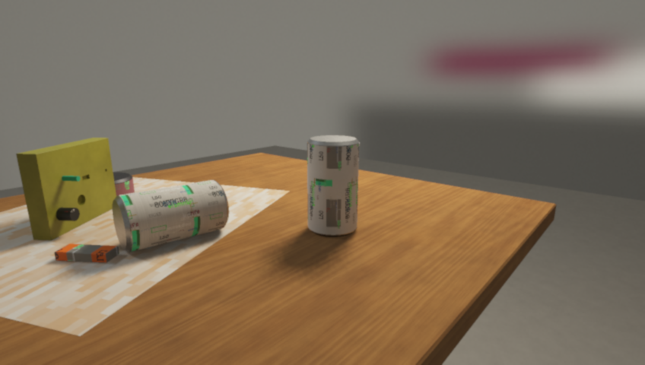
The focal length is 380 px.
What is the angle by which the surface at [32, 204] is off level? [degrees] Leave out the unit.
90
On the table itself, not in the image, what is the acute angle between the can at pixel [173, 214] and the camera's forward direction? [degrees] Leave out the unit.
50
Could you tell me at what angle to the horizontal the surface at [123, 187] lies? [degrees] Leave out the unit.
90
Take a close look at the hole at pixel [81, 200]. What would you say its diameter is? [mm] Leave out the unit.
15
